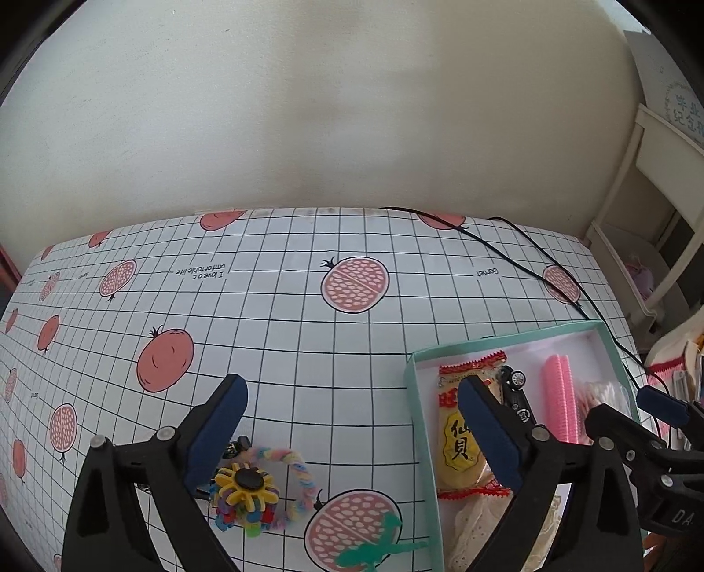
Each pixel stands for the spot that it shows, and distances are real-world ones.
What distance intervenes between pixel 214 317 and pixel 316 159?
0.261 metres

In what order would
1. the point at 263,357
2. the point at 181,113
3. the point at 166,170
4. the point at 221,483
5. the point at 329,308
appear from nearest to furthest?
1. the point at 221,483
2. the point at 263,357
3. the point at 329,308
4. the point at 181,113
5. the point at 166,170

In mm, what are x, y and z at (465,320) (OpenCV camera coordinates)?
(105, 17, 231)

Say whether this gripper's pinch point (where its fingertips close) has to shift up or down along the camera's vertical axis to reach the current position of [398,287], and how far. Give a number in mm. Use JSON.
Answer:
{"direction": "up", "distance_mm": 50}

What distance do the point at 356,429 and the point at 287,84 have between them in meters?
0.386

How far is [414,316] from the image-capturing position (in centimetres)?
23.4

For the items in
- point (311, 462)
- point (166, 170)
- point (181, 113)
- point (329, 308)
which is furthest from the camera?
point (166, 170)

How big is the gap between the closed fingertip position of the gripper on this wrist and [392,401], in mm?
77

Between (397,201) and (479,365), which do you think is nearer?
(479,365)

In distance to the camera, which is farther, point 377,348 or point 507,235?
point 507,235

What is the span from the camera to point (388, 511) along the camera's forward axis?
14.1 centimetres

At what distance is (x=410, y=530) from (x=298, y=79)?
464 mm

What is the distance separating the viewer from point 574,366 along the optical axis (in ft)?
0.633

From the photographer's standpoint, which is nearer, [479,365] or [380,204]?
[479,365]

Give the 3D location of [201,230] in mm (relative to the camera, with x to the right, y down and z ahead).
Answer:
(-197, -95, 308)

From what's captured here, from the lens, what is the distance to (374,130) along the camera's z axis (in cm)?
31.0

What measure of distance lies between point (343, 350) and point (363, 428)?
0.065m

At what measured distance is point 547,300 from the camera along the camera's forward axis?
0.245 metres

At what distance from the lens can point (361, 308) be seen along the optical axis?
9.42 inches

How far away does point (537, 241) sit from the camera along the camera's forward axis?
30.3 centimetres

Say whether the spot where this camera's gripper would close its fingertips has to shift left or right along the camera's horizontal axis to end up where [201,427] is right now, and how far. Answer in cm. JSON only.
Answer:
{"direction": "left", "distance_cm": 4.8}

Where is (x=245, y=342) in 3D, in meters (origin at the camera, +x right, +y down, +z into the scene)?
(-0.090, 0.034, 0.218)

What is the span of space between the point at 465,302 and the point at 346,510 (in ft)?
0.676

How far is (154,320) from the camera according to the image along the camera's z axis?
0.227m

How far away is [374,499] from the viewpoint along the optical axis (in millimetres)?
146

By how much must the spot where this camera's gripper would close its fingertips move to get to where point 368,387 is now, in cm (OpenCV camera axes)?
(1.3, 2.9, 6.6)

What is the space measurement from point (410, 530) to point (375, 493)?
0.128 feet
